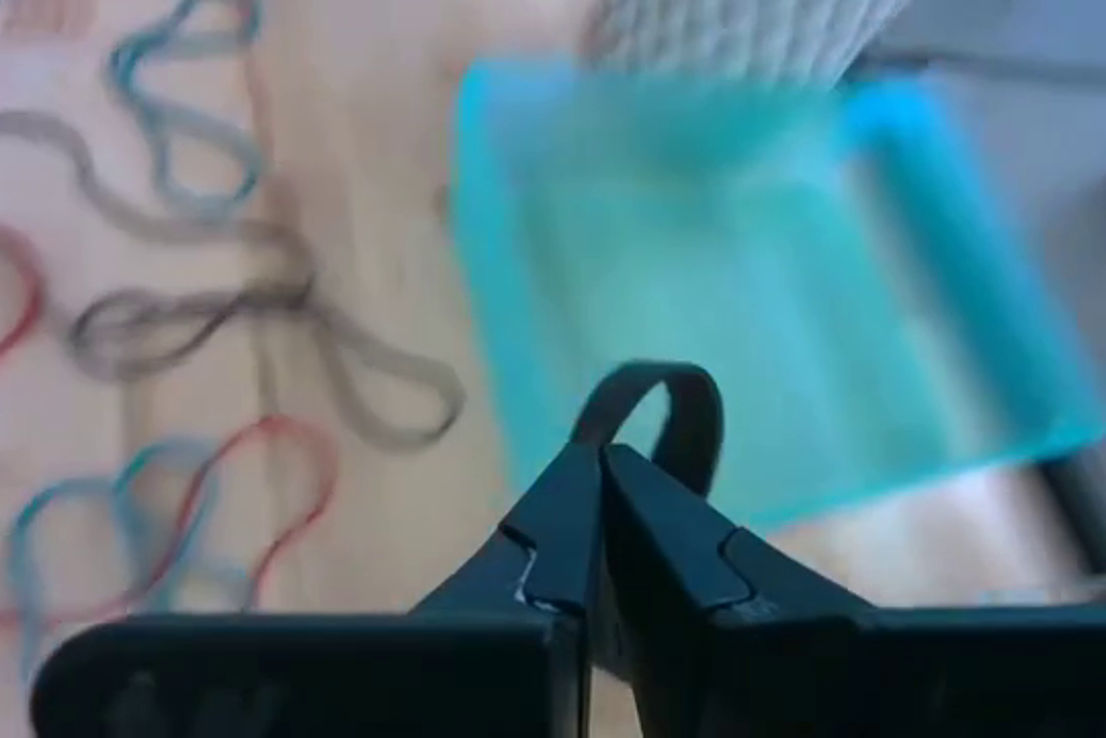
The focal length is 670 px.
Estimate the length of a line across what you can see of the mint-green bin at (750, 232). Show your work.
True size: about 26.9 cm
Opposite edges: (468, 282), (1061, 321)
Size in pixels = sqrt((1061 - 468)^2 + (321 - 282)^2) = 594 px
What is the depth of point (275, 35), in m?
0.299
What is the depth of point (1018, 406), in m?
0.313
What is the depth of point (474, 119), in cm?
23.6
